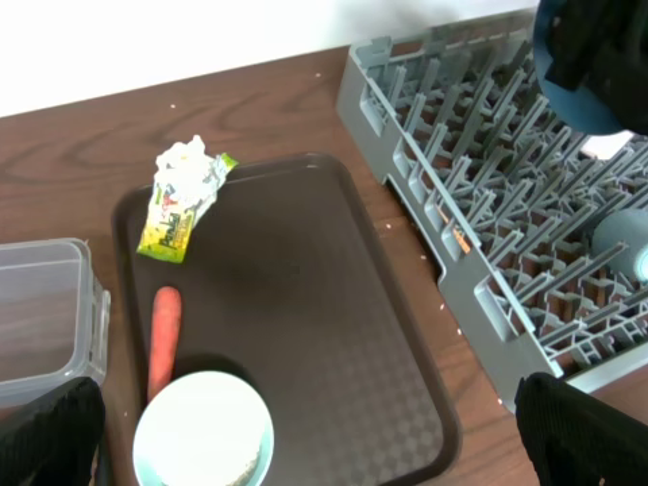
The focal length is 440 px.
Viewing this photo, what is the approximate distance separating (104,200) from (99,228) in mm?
41

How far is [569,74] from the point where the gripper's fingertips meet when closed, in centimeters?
32.7

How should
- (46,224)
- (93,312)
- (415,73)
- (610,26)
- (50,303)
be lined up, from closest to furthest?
(610,26), (93,312), (50,303), (46,224), (415,73)

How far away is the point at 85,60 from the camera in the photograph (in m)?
0.564

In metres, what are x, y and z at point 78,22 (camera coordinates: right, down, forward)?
(-0.300, -0.270, 0.522)

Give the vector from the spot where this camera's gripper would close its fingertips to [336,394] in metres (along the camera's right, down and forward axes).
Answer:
(0.017, 0.124, 0.359)

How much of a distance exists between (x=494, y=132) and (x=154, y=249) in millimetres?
472

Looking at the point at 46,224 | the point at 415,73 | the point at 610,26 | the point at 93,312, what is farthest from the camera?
the point at 415,73

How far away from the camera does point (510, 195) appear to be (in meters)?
0.530

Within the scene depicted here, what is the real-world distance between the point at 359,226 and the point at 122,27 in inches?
15.58

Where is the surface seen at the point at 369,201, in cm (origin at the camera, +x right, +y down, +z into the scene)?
(5.9, -5.4, 57.9)

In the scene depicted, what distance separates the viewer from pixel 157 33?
0.575 meters

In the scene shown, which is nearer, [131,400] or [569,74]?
[569,74]

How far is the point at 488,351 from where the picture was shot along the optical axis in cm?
47.3

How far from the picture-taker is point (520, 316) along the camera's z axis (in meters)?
0.413

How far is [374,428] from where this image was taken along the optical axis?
44.3 centimetres

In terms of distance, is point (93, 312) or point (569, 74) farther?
point (93, 312)

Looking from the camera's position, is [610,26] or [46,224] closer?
[610,26]

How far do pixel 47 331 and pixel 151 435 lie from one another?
0.172 m

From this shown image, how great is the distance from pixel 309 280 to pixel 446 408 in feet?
0.658

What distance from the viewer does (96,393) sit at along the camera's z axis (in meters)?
0.092

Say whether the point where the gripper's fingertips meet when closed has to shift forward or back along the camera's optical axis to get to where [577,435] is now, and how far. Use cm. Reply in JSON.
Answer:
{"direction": "back", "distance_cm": 1.7}

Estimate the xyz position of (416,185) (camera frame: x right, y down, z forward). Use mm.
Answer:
(108, -68, 521)

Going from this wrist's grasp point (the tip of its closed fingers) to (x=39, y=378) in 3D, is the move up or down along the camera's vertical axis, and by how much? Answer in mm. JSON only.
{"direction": "down", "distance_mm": 75}

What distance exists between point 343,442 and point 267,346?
0.123 meters

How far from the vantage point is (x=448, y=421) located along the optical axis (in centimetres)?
45.2

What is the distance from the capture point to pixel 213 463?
39.8cm
